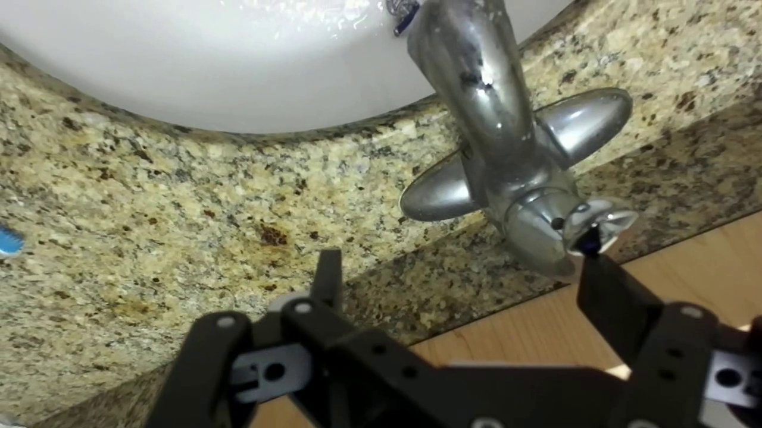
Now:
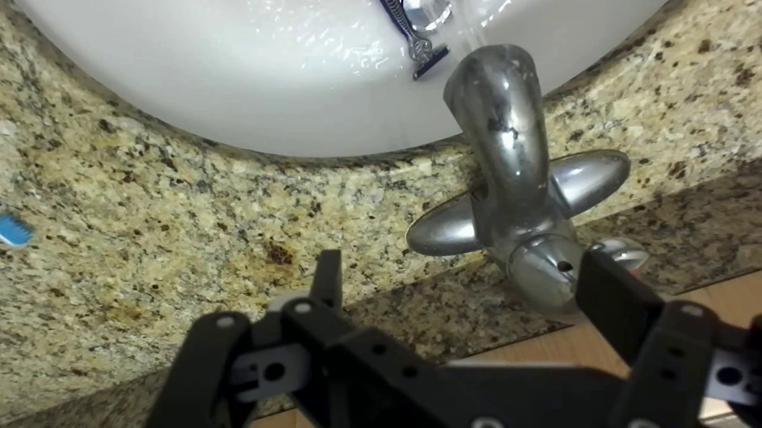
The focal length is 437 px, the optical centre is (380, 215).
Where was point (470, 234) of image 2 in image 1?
[465, 195]
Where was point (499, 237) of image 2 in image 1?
[493, 196]
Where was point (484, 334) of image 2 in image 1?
[488, 297]
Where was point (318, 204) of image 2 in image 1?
[303, 181]
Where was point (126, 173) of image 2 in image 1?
[102, 170]
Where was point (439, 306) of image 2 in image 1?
[441, 272]
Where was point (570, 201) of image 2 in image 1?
[568, 149]
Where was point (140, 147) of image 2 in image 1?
[110, 142]
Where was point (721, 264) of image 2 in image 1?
[737, 200]
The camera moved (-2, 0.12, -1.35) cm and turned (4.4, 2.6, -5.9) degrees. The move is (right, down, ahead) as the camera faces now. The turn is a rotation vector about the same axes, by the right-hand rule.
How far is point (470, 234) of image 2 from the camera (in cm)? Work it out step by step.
In image 1: (465, 195)
Lens distortion: small
Without the rotation = (465, 195) rotated by (-4.4, -2.6, 5.9) degrees = (444, 236)
Parallax in x = 444 - 470 = -26 px
Pixels from centre = 444 - 380 = 64 px
Depth = (focal length * move right - pixels from centre * move ahead) / parallax = (437 * (-2) - 64 * (-1.35)) / (-26) = (-874 - (-86.4)) / (-26) = -787.6 / (-26) = 30.3 cm
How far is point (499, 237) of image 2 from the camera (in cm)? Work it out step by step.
In image 1: (493, 196)
Lens distortion: small
Without the rotation = (493, 196) rotated by (-4.4, -2.6, 5.9) degrees = (472, 240)
Parallax in x = 472 - 499 = -27 px
Pixels from centre = 472 - 380 = 92 px
Depth = (focal length * move right - pixels from centre * move ahead) / parallax = (437 * (-2) - 92 * (-1.35)) / (-27) = (-874 - (-124.2)) / (-27) = -749.8 / (-27) = 27.8 cm
